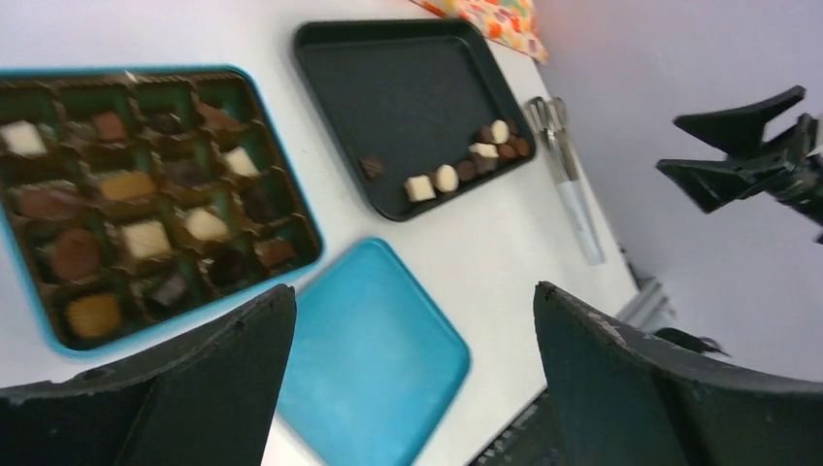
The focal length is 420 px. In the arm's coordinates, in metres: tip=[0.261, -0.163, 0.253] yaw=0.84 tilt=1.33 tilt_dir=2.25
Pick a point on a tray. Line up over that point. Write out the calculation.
Tray: at (378, 358)
Where the gripper would land: (245, 356)
Offset right in the image ≈ 0.124 m
Offset up in the image ≈ 0.007 m
Image right, in the arm's axes = (cos(yaw), sin(yaw)) = (cos(0.84), sin(0.84)) = (0.667, 0.745)
Image up, in the arm's axes = (-sin(yaw), cos(yaw)) = (-0.745, 0.667)
Move = offset right * image right + offset up * image up = 0.124 * (0.667, 0.745) + 0.007 * (-0.745, 0.667) = (0.077, 0.097) m
Goal = tip + move = (0.261, -0.163) + (0.077, 0.097) = (0.338, -0.066) m
Distance to move = sqrt(0.077^2 + 0.097^2) = 0.124 m
Lined up before the move (within 0.02 m)? 0.124 >= 0.02, so no
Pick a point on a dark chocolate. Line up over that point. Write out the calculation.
Dark chocolate: at (76, 251)
Where the gripper would land: (245, 356)
Offset right in the image ≈ -0.122 m
Offset up in the image ≈ 0.054 m
Image right, in the arm's axes = (cos(yaw), sin(yaw)) = (cos(0.84), sin(0.84)) = (0.667, 0.745)
Image up, in the arm's axes = (-sin(yaw), cos(yaw)) = (-0.745, 0.667)
Move = offset right * image right + offset up * image up = -0.122 * (0.667, 0.745) + 0.054 * (-0.745, 0.667) = (-0.122, -0.055) m
Goal = tip + move = (0.261, -0.163) + (-0.122, -0.055) = (0.139, -0.218) m
Distance to move = sqrt((-0.122)^2 + (-0.055)^2) = 0.134 m
Lined up before the move (within 0.02 m)? 0.134 >= 0.02, so no
